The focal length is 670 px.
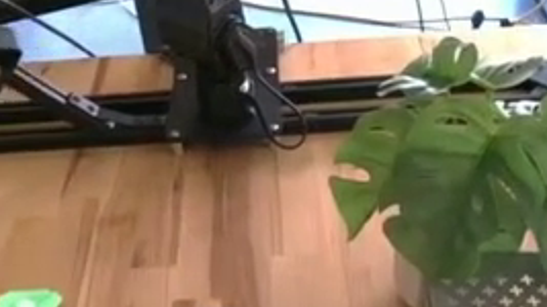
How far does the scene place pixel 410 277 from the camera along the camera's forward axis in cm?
53.2

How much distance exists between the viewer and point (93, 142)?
2.430ft

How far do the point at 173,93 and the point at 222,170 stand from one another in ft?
0.435

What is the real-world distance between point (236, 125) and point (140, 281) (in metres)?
0.219

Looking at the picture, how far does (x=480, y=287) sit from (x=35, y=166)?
0.505m

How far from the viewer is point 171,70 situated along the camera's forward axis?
2.786ft

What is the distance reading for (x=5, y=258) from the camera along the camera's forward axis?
0.620 metres

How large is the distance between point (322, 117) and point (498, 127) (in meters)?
0.356

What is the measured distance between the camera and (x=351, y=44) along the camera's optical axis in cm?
87.7

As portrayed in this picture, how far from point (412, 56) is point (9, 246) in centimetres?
52.5

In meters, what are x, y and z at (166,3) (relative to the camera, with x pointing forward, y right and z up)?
(0.655, -0.105, 0.145)

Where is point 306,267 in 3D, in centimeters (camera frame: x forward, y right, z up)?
(59.9, 2.8, -10.4)

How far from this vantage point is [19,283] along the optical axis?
1.952 ft

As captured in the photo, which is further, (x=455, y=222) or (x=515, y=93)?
(x=515, y=93)

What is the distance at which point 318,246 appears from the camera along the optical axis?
2.026ft

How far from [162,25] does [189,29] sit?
0.099 ft

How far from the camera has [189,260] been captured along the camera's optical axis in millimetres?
610

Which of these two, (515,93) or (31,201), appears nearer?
(515,93)

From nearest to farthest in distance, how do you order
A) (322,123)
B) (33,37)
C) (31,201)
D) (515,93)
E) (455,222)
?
(455,222)
(515,93)
(31,201)
(322,123)
(33,37)

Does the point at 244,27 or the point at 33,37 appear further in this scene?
the point at 33,37

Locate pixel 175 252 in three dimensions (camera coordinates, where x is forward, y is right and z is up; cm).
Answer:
(61.7, -9.4, -9.4)

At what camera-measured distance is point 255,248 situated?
0.618m

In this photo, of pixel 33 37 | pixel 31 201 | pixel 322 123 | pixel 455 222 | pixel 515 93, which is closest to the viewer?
pixel 455 222
